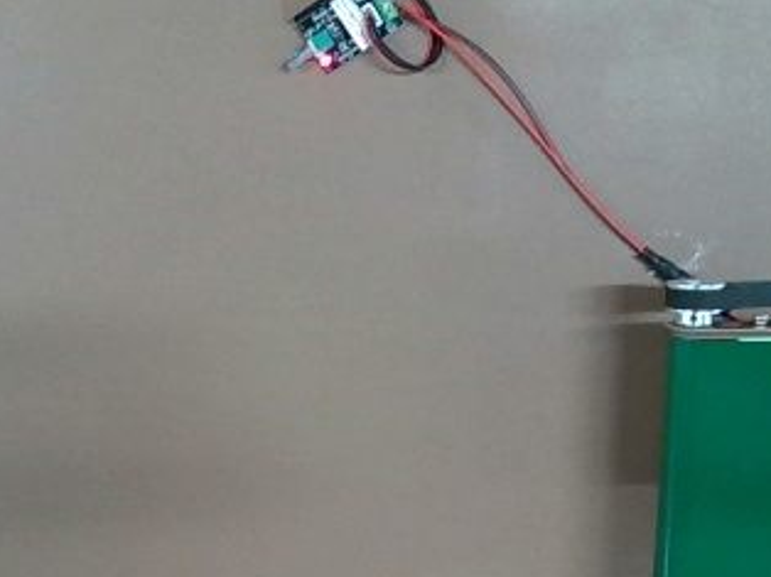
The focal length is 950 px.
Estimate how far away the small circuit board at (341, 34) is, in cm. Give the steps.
Actual size ≈ 3.3 cm
Opposite edges: (319, 1), (354, 54)
Apparent size = √((354 − 319)² + (54 − 1)²) = 64 px
Depth = focal length × actual size ÷ apparent size = 950 × 3.3 ÷ 64 = 49.0 cm
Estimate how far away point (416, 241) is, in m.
0.535
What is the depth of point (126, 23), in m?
0.518
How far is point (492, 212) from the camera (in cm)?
53.0
